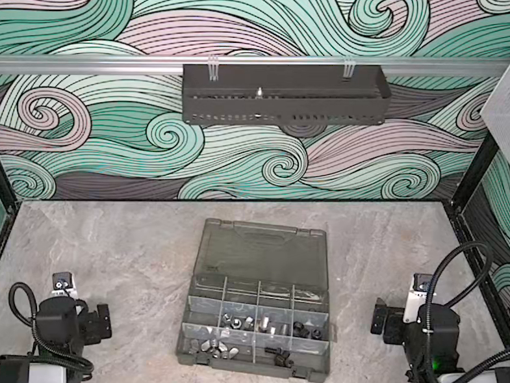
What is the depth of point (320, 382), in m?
0.92
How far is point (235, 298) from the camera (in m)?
1.05
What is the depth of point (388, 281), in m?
1.08
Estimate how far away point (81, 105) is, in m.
1.06
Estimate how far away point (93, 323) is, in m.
0.88
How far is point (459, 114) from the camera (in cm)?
108.4
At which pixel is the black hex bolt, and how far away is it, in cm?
(281, 359), 93.4 cm
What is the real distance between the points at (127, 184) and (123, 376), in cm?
50.7
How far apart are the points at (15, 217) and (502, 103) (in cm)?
116.2
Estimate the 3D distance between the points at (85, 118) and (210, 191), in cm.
36.5
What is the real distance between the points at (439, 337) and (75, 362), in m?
0.57
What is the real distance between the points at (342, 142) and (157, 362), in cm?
67.3
